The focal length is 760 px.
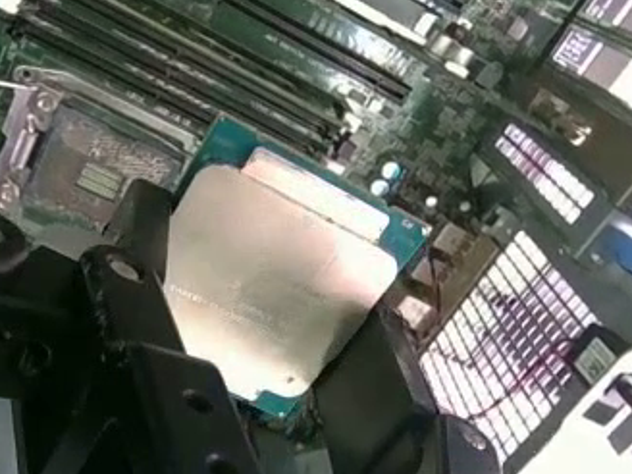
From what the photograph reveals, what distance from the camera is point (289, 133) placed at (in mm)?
343

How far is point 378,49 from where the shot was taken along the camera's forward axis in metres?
0.34

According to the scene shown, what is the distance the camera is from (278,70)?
1.094 feet

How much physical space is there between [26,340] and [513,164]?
0.852 ft

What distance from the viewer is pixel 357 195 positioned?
14.2 centimetres

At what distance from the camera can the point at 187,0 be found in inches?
12.46

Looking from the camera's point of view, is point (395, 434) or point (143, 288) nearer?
point (143, 288)

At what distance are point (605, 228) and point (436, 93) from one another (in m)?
0.12

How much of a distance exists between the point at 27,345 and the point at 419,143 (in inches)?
10.87

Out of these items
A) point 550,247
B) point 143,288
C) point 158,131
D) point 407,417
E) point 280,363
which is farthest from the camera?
point 158,131

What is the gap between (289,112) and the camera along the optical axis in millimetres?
340

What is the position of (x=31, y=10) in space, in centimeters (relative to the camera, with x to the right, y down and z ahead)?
(-11.5, -9.2, 30.5)

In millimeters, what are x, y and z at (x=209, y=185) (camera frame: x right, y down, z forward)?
(-19, -9, 133)

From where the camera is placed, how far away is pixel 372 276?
14.4 cm

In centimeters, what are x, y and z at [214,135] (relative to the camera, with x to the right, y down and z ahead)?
(-1.8, -1.7, 13.2)

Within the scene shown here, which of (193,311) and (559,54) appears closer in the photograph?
(193,311)

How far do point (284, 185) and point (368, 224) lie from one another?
0.69 inches

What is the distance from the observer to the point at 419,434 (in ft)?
0.41

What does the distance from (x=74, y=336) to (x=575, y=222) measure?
0.21 metres

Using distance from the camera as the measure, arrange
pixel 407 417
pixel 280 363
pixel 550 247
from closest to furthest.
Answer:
pixel 407 417 < pixel 280 363 < pixel 550 247

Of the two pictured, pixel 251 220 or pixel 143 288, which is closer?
pixel 143 288

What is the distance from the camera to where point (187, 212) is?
135 mm

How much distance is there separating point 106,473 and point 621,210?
0.21 metres
